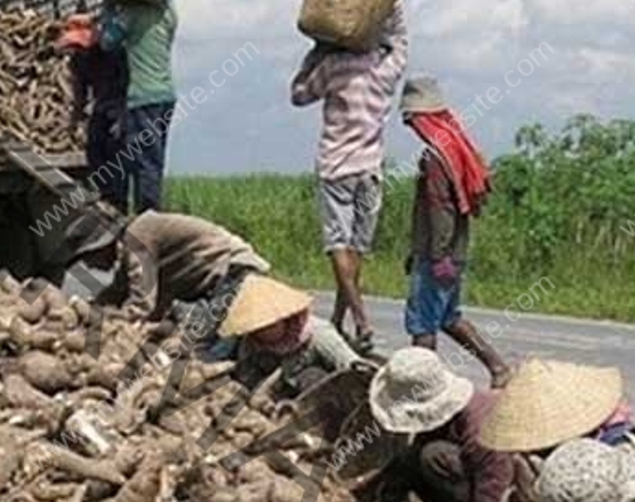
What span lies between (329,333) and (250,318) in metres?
0.59

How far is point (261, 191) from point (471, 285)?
1075 cm

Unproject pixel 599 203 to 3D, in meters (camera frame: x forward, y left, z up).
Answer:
(19.74, -3.32, 0.55)

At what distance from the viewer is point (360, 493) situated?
18.3 feet

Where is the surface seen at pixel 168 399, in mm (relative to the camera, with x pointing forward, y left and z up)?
(6177, 565, -565)

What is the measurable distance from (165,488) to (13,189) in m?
4.10

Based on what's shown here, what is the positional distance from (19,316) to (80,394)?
3.49ft

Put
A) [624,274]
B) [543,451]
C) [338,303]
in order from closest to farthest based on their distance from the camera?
[543,451] → [338,303] → [624,274]

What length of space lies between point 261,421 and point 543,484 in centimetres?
272

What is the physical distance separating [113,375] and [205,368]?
370 mm

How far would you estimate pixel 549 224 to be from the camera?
19.2 m

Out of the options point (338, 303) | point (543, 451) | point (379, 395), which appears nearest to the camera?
point (543, 451)

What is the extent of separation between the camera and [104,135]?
8.82 meters

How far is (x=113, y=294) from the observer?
7604mm

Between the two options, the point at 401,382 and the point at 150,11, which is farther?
the point at 150,11

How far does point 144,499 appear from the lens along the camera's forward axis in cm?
479

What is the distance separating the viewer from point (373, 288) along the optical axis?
52.1 ft

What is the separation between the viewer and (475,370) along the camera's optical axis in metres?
9.54

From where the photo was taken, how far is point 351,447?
18.9 feet

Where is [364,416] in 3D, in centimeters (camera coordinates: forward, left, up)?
(589, -17, -60)

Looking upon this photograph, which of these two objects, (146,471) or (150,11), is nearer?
(146,471)

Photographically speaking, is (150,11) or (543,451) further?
(150,11)

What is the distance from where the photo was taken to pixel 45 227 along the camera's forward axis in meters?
8.88
